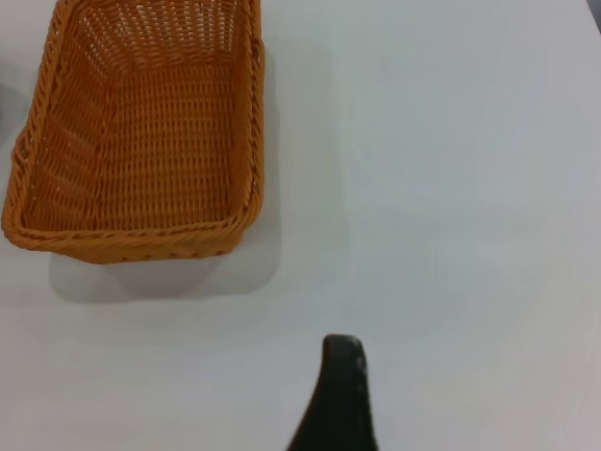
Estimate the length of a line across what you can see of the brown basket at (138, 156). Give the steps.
Real span ≈ 19.6 cm
Edge pixels: (28, 117), (261, 117)
Span in the image = 261 − 28 = 233 px
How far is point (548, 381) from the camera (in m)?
0.467
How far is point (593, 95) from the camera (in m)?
0.610
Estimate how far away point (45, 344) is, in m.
0.516
